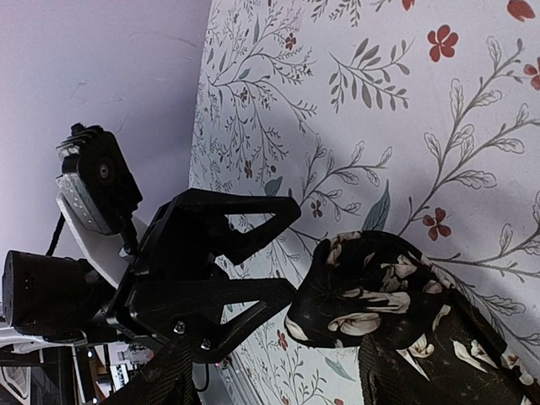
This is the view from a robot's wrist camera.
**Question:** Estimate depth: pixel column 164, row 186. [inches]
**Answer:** Approximately 22.0 inches.

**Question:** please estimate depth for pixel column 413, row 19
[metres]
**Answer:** Pixel column 413, row 19 sits about 0.106 metres away.

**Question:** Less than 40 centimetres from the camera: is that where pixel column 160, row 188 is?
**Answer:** no

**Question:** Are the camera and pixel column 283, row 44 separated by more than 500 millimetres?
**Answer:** no

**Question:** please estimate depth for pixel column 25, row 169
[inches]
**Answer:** Roughly 15.8 inches.

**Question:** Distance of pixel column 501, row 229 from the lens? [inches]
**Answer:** Approximately 3.3 inches.

